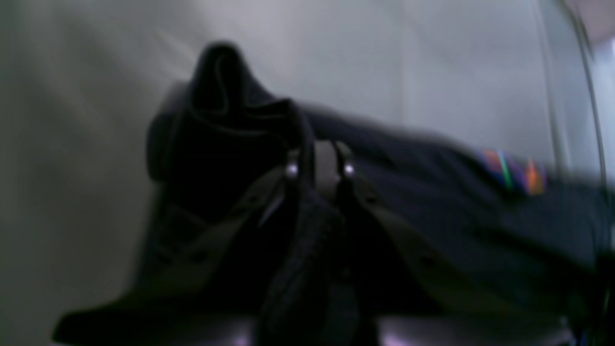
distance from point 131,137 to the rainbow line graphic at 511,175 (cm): 35.7
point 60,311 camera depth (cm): 15.3
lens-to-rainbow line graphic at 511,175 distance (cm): 27.8
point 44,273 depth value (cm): 15.4
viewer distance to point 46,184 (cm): 16.4
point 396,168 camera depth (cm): 23.9
